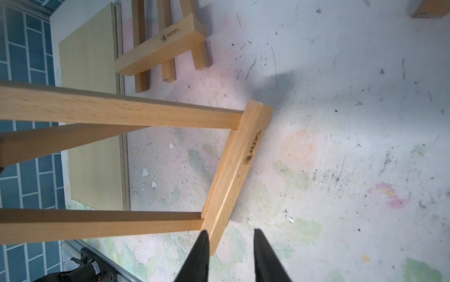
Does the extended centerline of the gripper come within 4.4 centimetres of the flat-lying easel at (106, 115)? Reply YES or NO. NO.
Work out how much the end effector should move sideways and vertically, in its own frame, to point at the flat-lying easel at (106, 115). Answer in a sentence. The sideways and vertical offset from the gripper's axis to the flat-lying easel at (106, 115) is 91 millimetres left and 55 millimetres up.
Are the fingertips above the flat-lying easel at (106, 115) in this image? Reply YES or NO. NO.
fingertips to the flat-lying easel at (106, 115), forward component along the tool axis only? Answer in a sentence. The flat-lying easel at (106, 115) lies ahead of the gripper tips, along the gripper axis, by 51 millimetres.
